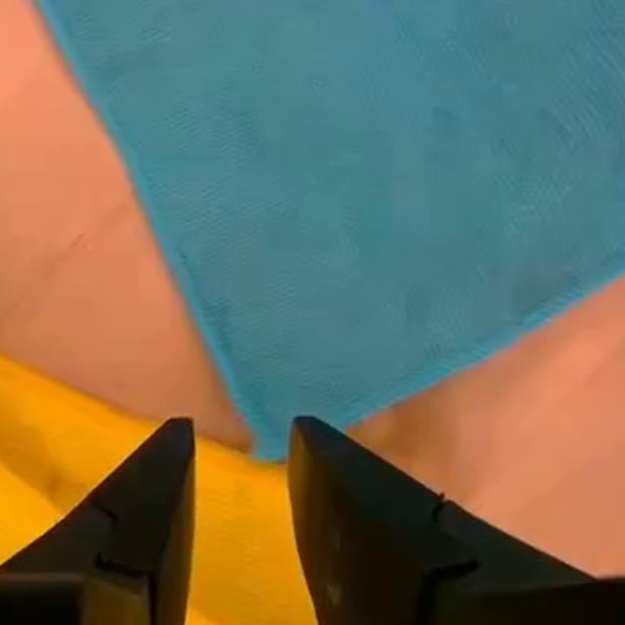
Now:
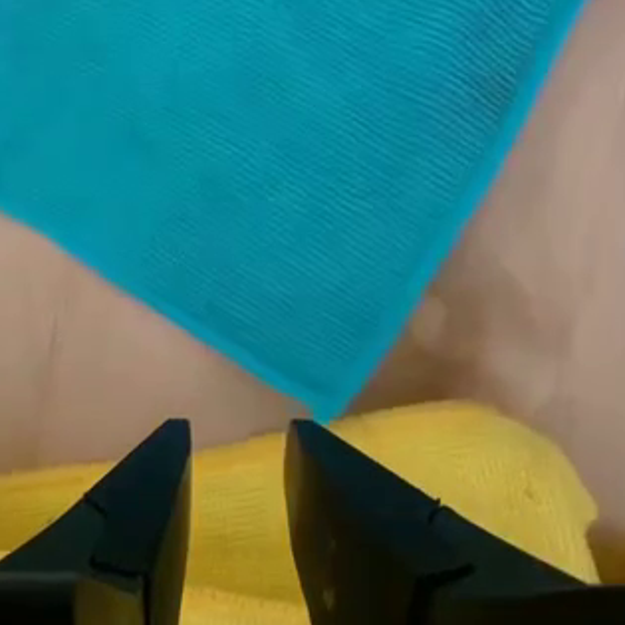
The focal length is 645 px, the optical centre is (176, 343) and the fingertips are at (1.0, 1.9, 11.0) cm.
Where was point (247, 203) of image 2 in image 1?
[305, 249]
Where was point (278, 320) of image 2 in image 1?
[270, 354]
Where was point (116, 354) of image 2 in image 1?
[117, 295]
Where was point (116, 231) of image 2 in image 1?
[185, 196]
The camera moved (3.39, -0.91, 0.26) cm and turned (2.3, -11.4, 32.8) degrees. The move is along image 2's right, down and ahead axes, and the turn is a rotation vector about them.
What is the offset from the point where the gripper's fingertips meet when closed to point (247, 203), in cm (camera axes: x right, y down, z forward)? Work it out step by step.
Match in image 1: (305, 249)
Lens distortion: small
Corrected for the turn = (305, 249) rotated by (-2.3, 11.4, -32.8) degrees = (368, 176)
Shift in x = 368 - 247 = 121 px
Pixels from centre = 368 - 176 = 192 px
Depth = (focal length * move right - pixels from centre * move ahead) / shift = (645 * 3.39 - 192 * 0.26) / 121 = (2186.55 - 49.92) / 121 = 2136.63 / 121 = 17.7 cm
Right of the camera = (x - centre x) * depth / focal length = (247 - 176) * 17.7 / 645 = 1.9 cm
Down from the camera = (y - centre y) * depth / focal length = (203 - 343) * 17.7 / 645 = -3.8 cm
Offset = (right, down, depth) - fingertips = (1.9, -3.8, 17.7) - (1.0, 1.9, 11.0) = (0.9, -5.7, 6.7) cm
If I closed now, would that point be between the fingertips? no
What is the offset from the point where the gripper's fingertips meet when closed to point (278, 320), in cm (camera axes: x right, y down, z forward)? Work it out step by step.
Match in image 1: (270, 354)
Lens distortion: small
Corrected for the turn = (270, 354) rotated by (-2.3, 11.4, -32.8) degrees = (397, 287)
Shift in x = 397 - 278 = 119 px
Pixels from centre = 397 - 176 = 221 px
Depth = (focal length * move right - pixels from centre * move ahead) / shift = (645 * 3.39 - 221 * 0.26) / 119 = (2186.55 - 57.46) / 119 = 2129.09 / 119 = 17.9 cm
Right of the camera = (x - centre x) * depth / focal length = (278 - 176) * 17.9 / 645 = 2.8 cm
Down from the camera = (y - centre y) * depth / focal length = (320 - 343) * 17.9 / 645 = -0.6 cm
Offset = (right, down, depth) - fingertips = (2.8, -0.6, 17.9) - (1.0, 1.9, 11.0) = (1.8, -2.5, 6.9) cm
If I closed now, would that point be between the fingertips? no
